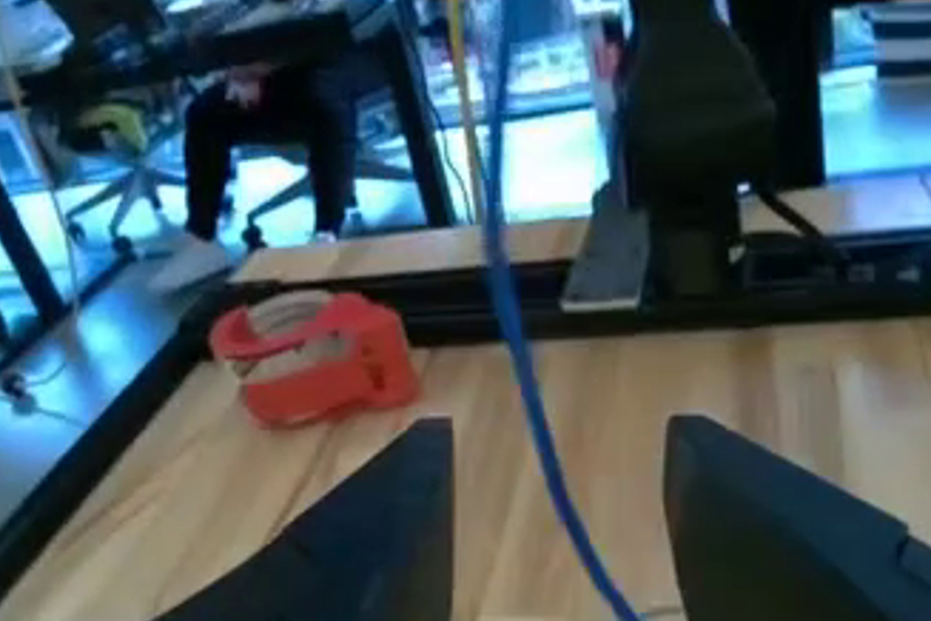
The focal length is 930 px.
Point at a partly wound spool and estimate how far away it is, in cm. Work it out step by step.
Pixel: (311, 346)
Opposite edges: (232, 370), (405, 338)
Span in pixels = sqrt((405 - 232)^2 + (370 - 338)^2) = 176 px
True span ≈ 11.0 cm
Depth = focal length * true span / span in pixels = 930 * 11.0 / 176 = 58.1 cm
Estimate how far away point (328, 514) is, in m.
0.08
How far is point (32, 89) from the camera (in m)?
2.11
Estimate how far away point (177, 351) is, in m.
0.68
